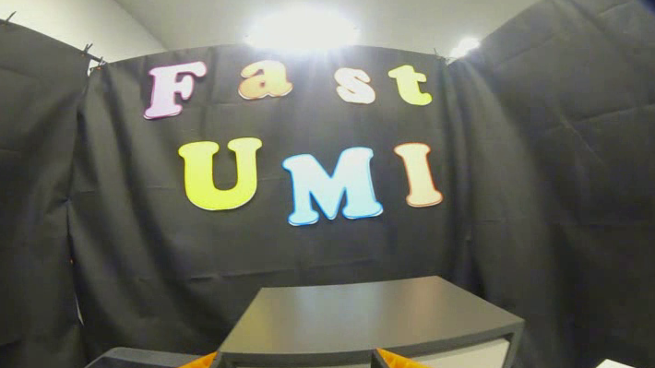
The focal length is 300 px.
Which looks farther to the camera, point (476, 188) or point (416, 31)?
point (416, 31)

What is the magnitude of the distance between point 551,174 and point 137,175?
4.917ft

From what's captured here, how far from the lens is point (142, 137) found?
1.048 metres

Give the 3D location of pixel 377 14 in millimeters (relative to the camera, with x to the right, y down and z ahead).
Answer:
(507, -1886, 2431)

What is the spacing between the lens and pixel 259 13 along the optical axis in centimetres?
235.1

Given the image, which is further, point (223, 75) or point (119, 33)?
point (119, 33)

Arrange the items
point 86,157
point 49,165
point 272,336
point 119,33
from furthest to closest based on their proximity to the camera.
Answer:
1. point 119,33
2. point 86,157
3. point 49,165
4. point 272,336

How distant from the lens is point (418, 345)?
0.287 m

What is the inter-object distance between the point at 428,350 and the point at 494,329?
95 millimetres

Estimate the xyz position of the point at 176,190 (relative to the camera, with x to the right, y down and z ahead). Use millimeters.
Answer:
(-565, 12, 1042)

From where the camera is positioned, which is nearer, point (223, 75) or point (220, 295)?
point (220, 295)

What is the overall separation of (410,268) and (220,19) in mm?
2851

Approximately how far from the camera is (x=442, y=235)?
1138 mm

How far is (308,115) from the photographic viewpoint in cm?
123.4

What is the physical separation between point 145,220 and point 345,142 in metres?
0.850

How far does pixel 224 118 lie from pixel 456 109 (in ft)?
3.412

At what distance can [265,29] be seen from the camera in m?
2.587

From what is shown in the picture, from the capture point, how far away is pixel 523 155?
96.2cm

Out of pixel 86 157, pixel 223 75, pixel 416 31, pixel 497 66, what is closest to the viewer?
pixel 86 157

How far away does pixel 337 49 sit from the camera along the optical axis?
4.607ft

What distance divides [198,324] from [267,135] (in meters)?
0.884

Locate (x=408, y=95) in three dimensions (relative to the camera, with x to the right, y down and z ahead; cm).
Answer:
(38.2, -49.0, 134.8)

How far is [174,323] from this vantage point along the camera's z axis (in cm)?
89.0
